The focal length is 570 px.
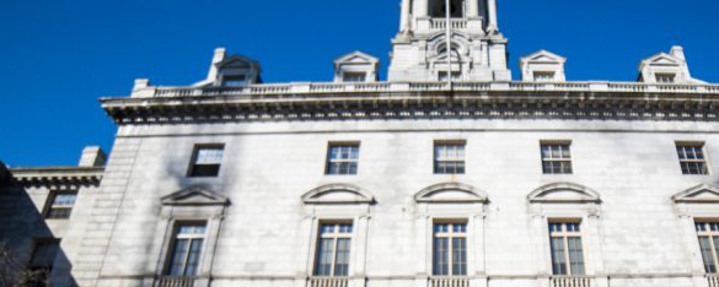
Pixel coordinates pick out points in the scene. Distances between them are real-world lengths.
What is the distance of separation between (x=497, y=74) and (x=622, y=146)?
8.35 m

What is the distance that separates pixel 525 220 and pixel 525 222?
0.10 metres

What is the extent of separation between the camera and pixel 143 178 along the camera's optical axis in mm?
25015

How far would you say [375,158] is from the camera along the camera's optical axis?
929 inches

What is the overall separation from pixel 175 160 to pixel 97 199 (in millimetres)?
3166

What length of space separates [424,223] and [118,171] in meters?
12.9

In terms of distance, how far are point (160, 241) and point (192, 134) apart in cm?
486

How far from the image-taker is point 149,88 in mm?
27083

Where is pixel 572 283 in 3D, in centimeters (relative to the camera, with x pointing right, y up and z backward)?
(762, -503, -1962)

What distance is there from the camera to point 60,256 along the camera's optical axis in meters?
26.3

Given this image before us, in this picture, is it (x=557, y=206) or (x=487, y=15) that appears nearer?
(x=557, y=206)

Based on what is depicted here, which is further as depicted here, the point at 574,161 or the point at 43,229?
the point at 43,229

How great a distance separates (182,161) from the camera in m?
25.2

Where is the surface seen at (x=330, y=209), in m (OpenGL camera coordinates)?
(-1.01, -2.50, -22.50)

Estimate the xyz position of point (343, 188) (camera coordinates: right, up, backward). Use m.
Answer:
(-0.51, -1.73, -22.71)

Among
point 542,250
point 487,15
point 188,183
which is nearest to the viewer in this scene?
point 542,250

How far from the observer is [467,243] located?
20933 mm

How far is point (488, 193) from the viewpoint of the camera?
21816mm

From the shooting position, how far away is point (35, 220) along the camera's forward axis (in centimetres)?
2772

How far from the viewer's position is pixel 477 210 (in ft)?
70.3

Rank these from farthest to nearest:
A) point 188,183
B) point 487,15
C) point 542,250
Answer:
1. point 487,15
2. point 188,183
3. point 542,250

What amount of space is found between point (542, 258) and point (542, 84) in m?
7.85
